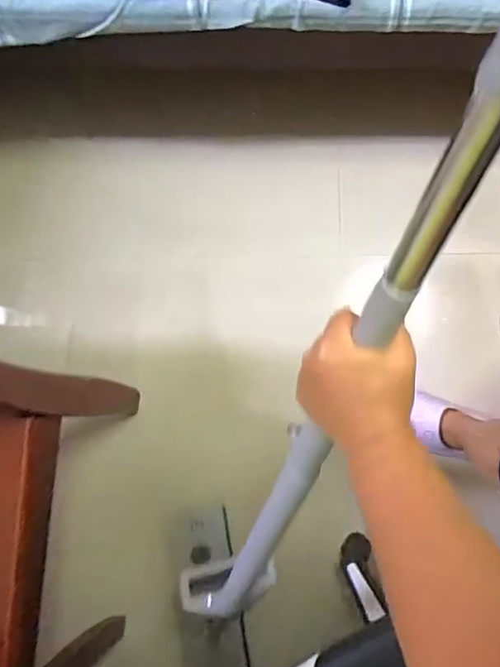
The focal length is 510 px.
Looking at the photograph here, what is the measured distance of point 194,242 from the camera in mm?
1245

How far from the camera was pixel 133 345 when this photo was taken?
1227mm

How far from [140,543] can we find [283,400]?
39.7 centimetres

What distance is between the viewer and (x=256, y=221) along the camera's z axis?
1264mm

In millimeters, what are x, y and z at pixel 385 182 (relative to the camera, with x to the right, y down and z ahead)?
(345, -384, 1211)

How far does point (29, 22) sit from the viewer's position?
0.80 m

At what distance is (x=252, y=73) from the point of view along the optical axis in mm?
978

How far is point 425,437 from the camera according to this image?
101.2 centimetres

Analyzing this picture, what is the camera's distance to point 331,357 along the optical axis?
0.35m

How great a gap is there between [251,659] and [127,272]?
79.9 cm

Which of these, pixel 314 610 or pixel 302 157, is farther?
pixel 302 157

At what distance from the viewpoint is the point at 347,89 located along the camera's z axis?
3.198 ft

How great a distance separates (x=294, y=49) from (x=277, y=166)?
369 millimetres

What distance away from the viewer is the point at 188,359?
1245mm

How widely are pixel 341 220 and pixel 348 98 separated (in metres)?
0.33

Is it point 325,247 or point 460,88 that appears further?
point 325,247

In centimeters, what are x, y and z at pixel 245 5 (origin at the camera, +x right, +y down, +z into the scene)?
(-0.7, -51.2, 73.5)

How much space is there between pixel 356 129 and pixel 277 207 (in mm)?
277

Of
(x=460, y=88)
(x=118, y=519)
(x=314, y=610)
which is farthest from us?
(x=118, y=519)

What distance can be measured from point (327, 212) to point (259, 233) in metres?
0.18

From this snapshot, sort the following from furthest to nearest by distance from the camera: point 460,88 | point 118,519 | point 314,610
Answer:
point 118,519 > point 314,610 > point 460,88

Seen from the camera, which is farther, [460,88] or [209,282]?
[209,282]

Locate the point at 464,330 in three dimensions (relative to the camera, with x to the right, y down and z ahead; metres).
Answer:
(0.483, -0.008, 1.092)
